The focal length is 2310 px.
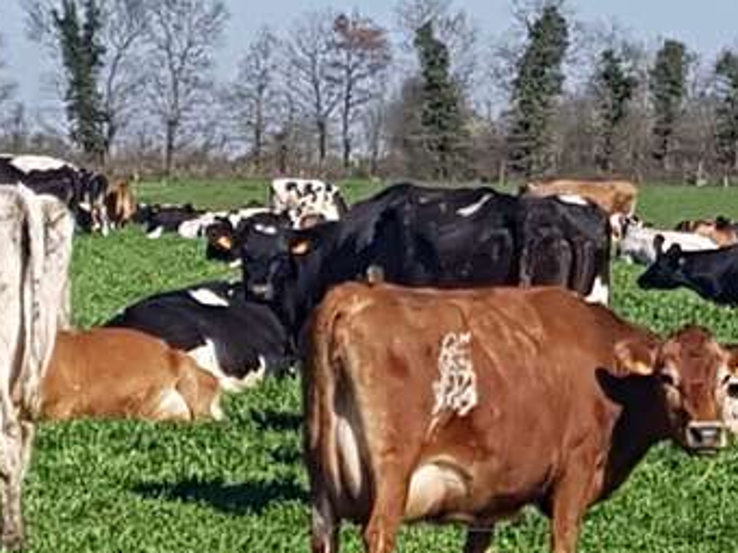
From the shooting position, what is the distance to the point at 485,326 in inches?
367

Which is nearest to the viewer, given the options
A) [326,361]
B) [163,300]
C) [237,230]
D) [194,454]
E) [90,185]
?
[326,361]

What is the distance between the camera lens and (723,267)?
1332 inches

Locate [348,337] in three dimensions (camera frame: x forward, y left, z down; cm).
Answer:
(893, 8, 23)

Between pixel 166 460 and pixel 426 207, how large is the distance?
10.9 feet

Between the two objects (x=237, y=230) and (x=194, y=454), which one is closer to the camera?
(x=194, y=454)

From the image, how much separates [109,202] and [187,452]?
44.9 meters

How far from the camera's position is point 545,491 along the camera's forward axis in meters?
9.49

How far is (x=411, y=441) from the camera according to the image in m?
8.90

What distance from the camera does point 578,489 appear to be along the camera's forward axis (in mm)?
9574

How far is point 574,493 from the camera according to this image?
376 inches

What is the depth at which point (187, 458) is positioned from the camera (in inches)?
589

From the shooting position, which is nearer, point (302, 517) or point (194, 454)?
point (302, 517)

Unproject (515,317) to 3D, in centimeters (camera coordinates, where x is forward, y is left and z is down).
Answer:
(951, -60, 17)

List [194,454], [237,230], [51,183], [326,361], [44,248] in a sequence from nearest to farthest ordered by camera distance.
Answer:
[326,361] < [44,248] < [194,454] < [237,230] < [51,183]

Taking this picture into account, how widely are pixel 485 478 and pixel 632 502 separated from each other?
14.3ft

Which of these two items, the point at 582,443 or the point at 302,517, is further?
the point at 302,517

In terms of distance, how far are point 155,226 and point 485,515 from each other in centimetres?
4715

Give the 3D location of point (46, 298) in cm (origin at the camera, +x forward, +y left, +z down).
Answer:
(1199, 162, 11)

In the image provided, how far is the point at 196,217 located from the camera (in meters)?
55.7

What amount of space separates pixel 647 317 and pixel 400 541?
1535 centimetres

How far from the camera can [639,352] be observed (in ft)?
31.3

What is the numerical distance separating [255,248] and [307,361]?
17.0 metres
